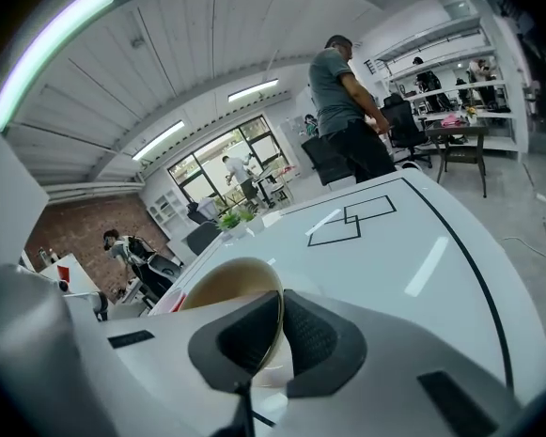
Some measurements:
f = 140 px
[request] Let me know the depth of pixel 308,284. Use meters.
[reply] 0.187
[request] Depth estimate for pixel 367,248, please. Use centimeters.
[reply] 17.8
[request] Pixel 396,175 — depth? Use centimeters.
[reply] 27.9
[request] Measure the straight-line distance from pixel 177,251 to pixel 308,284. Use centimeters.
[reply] 439.0
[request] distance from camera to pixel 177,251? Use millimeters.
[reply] 3519
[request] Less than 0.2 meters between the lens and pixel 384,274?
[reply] yep
